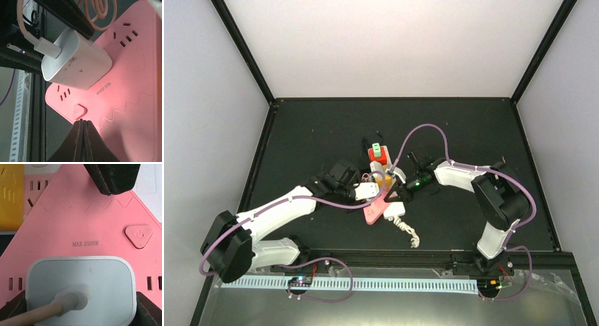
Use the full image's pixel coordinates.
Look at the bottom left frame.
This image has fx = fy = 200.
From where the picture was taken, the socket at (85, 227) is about 4.8 in away.
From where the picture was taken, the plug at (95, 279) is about 3.1 in away.
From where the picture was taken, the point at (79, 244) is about 4.8 in away.
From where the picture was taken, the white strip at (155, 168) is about 5.9 in away.
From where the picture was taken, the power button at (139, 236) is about 4.6 in away.
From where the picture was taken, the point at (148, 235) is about 4.5 in away.
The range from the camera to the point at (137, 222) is 4.7 in.
